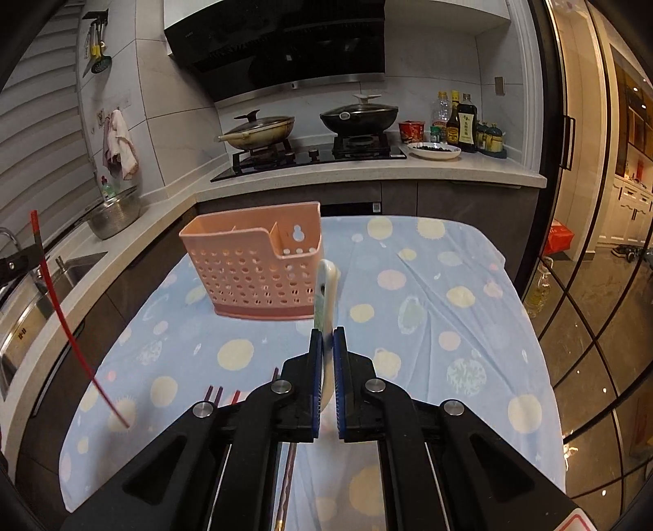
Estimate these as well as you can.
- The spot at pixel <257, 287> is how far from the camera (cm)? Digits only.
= 32.2
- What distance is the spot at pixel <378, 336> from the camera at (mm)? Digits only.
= 311
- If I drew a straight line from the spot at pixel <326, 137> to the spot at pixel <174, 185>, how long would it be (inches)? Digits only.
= 30.9
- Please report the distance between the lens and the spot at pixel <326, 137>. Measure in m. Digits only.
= 1.182
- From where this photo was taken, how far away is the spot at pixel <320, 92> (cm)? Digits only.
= 103.3
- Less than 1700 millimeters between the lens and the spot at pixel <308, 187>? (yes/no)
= yes
